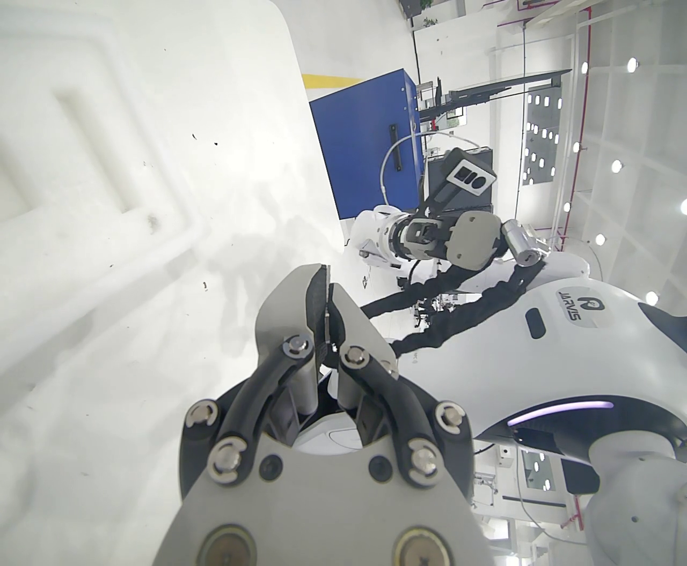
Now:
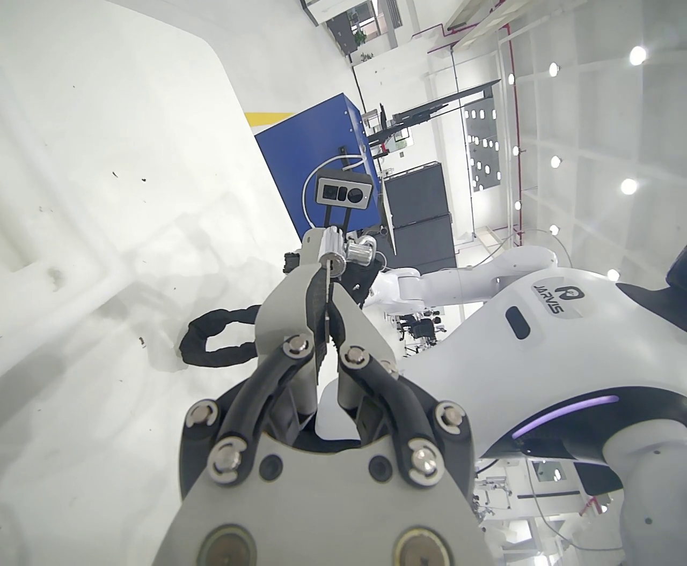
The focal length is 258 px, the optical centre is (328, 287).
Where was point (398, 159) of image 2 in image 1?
[447, 138]
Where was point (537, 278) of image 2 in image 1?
[564, 285]
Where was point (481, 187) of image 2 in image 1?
[531, 181]
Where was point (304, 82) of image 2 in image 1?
[360, 44]
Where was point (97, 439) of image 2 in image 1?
[167, 357]
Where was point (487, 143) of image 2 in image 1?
[547, 134]
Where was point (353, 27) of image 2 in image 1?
out of view
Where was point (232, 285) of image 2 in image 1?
[277, 249]
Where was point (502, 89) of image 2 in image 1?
[573, 77]
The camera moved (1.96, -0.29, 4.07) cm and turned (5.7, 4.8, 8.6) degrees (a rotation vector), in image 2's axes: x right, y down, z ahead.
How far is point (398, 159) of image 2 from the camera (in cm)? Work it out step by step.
In image 1: (447, 138)
Lens distortion: small
With the camera's turn undone = (447, 138) rotated by (-5.7, -4.8, -8.6) degrees = (397, 161)
Shift in y = 161 - 159 = 2 px, too small to triangulate
Depth ~ 594.5 cm
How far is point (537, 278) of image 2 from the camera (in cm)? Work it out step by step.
In image 1: (564, 285)
Lens distortion: too large to triangulate
Depth ~ 40.6 cm
